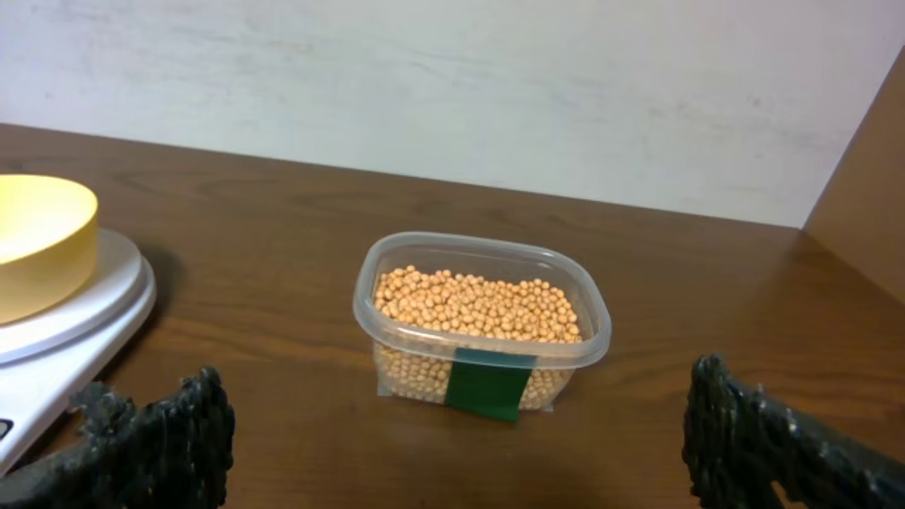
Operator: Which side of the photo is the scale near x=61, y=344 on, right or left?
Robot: left
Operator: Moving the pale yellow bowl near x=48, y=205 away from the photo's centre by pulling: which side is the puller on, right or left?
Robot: left
